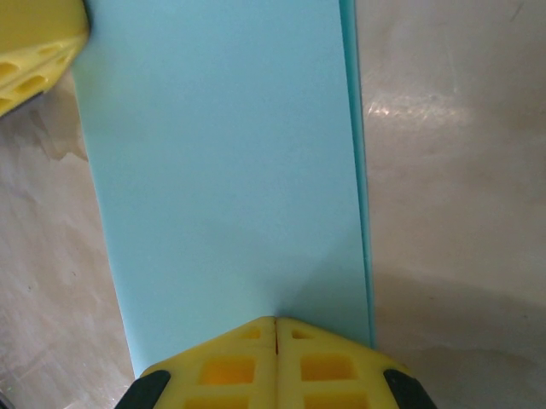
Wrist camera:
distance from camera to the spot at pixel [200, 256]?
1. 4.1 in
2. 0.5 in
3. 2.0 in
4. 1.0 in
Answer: 1. 4.1 in
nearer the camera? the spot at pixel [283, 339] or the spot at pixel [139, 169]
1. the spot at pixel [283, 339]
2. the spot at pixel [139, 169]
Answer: 1. the spot at pixel [283, 339]
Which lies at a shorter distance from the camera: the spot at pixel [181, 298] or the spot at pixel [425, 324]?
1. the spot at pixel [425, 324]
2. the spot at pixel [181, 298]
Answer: 1. the spot at pixel [425, 324]
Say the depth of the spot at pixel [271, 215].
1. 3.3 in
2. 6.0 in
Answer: 1. 3.3 in
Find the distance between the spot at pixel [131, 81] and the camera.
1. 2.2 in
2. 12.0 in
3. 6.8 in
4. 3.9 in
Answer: 4. 3.9 in
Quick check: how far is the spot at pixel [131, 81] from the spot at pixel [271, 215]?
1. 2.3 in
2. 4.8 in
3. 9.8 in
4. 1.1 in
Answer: 1. 2.3 in
